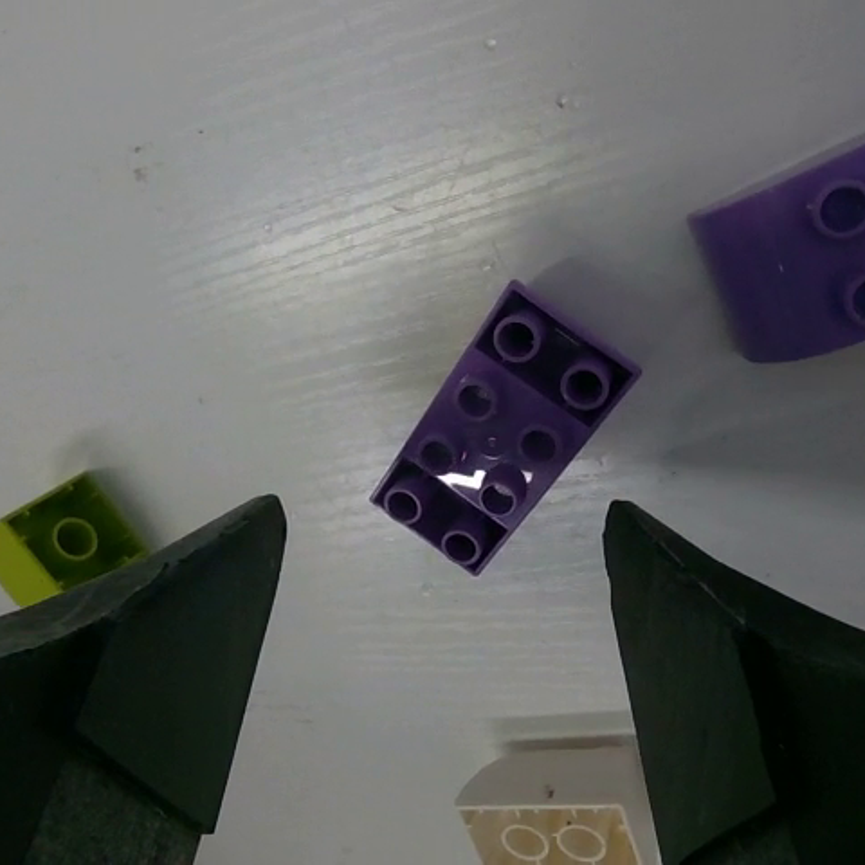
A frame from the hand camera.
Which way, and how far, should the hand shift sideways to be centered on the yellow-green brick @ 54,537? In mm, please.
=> left by 111
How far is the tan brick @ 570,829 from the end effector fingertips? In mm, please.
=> 99
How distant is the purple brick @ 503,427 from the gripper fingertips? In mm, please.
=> 23
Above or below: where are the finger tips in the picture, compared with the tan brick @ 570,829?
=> above
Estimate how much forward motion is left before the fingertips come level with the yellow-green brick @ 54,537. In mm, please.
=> 21
